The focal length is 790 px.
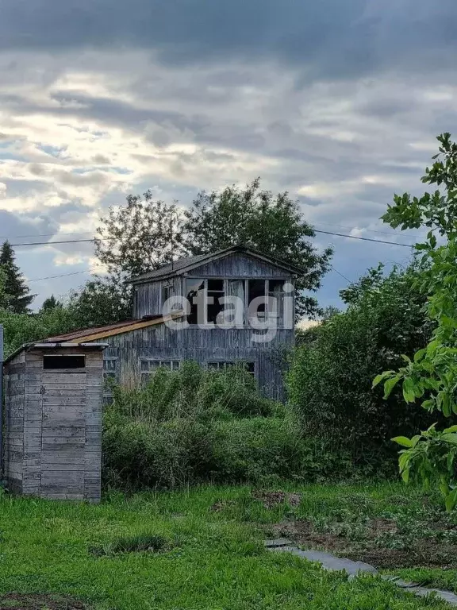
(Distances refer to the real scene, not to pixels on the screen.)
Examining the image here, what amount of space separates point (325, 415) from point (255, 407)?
9.19 metres

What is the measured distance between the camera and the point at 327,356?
636 inches

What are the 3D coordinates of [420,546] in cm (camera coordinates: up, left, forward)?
(-286, -227, 942)

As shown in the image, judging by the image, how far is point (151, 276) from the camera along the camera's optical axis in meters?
37.0

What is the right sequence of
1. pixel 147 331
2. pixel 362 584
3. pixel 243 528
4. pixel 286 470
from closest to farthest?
1. pixel 362 584
2. pixel 243 528
3. pixel 286 470
4. pixel 147 331

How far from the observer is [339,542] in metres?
9.68

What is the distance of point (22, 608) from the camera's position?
6.45 m

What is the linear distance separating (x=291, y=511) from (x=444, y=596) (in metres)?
4.53

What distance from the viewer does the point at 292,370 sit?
56.5 ft

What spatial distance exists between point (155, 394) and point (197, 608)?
13.2 m

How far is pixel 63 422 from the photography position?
491 inches

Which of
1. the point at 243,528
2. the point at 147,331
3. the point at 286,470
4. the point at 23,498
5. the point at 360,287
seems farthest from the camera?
the point at 147,331

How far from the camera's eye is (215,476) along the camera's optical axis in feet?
45.8

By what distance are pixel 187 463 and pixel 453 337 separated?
31.8ft

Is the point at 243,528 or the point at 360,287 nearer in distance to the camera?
the point at 243,528

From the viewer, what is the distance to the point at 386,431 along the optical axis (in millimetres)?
15836

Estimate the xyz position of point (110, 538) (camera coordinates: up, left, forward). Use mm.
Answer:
(-2661, 1342, 9039)

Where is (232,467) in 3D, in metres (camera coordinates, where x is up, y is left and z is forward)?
(-2.89, -0.06, 14.12)

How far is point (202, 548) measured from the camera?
28.6 ft

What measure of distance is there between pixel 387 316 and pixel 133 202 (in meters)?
35.8

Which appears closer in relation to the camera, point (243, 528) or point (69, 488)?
point (243, 528)

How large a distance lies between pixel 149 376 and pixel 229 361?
233 inches

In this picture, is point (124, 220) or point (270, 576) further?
point (124, 220)
